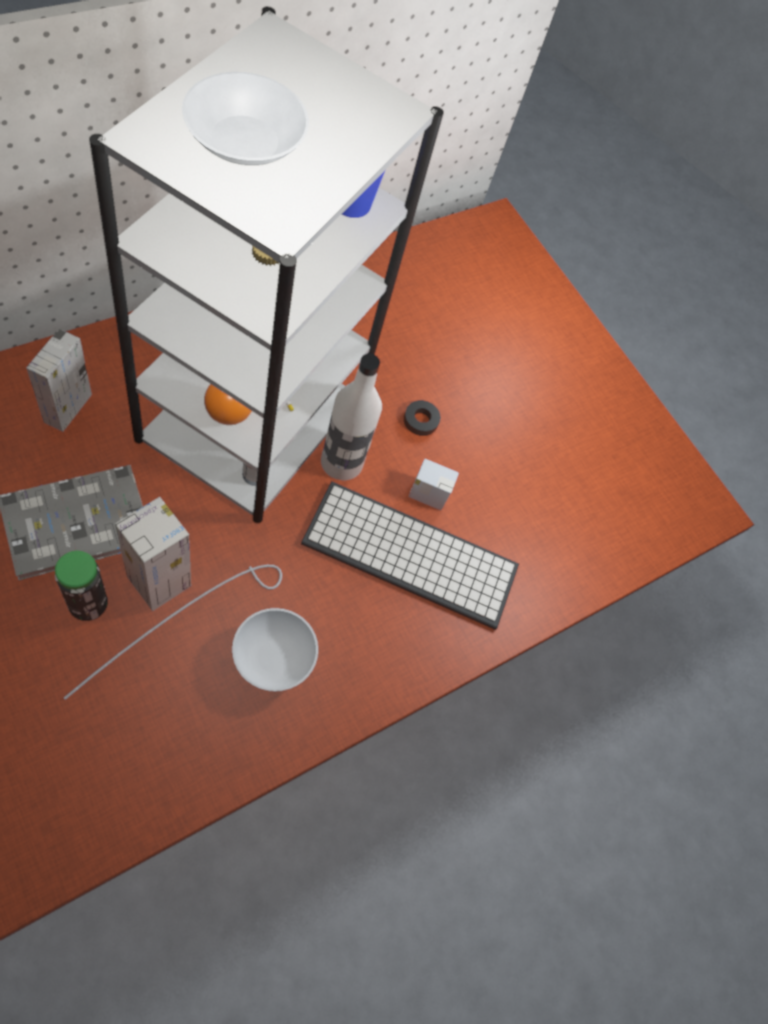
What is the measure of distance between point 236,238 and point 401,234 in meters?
0.25

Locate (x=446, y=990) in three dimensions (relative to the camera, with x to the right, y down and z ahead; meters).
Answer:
(0.127, 0.974, 1.741)

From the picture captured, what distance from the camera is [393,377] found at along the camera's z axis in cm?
162.8

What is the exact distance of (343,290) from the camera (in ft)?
4.22

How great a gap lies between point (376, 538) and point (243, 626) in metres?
0.28

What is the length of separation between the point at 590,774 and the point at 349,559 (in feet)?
3.10

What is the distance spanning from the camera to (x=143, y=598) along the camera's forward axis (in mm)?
1343

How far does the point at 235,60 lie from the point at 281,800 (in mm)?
1426

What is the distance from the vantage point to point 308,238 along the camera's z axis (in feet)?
2.99

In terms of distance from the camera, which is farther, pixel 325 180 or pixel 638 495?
pixel 638 495

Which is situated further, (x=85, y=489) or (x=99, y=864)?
(x=85, y=489)

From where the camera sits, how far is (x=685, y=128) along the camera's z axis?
2981 mm

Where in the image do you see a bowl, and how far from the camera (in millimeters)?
[275, 649], 1348 millimeters

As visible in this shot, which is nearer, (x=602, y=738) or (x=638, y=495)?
(x=638, y=495)

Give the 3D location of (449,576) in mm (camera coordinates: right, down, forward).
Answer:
(111, 109, 1445)

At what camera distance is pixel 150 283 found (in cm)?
165.8

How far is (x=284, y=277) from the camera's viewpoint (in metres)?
0.91

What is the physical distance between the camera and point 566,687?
2079mm
